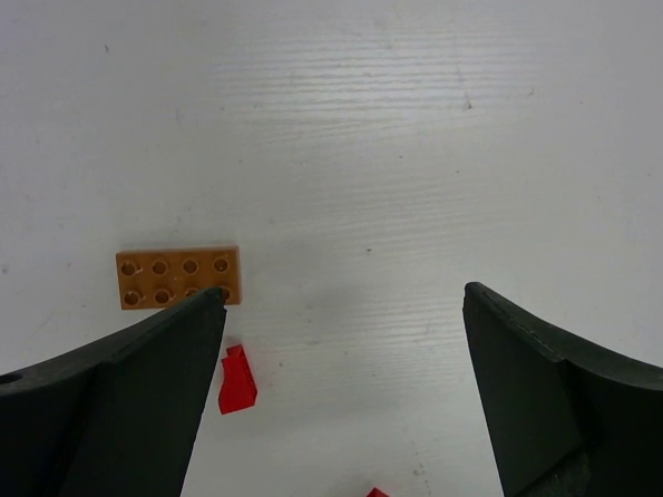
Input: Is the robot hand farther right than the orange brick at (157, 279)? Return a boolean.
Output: true
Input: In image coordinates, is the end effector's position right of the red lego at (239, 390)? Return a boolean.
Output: true
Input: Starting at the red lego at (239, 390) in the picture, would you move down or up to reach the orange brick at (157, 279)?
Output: up
